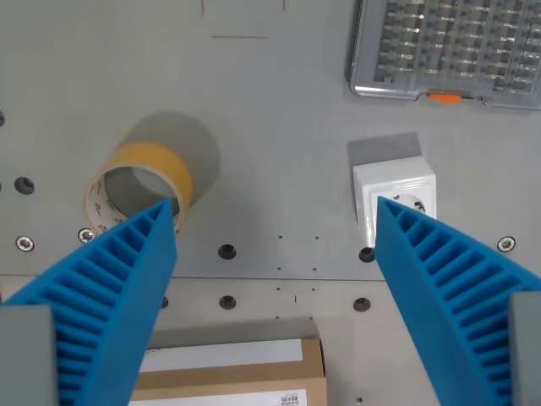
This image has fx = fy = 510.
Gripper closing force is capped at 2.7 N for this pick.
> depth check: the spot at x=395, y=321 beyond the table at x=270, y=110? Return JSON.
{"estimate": true}
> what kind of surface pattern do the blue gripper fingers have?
parallel ribs or slots
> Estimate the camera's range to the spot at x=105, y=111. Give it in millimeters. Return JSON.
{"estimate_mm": 445}
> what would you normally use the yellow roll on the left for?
sticking or sealing things
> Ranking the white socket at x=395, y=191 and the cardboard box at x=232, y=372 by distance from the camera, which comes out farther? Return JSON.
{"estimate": "cardboard box"}
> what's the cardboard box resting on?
the grey table
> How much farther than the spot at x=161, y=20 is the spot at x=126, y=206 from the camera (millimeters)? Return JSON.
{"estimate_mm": 71}
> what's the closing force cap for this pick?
The closing force is capped at 2.7 N.
